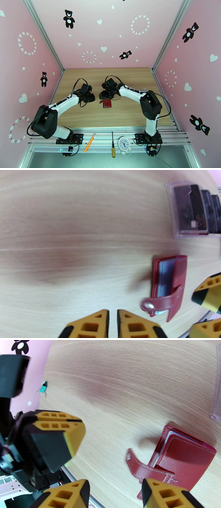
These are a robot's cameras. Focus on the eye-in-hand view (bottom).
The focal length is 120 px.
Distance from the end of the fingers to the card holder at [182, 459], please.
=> 7.6 cm.
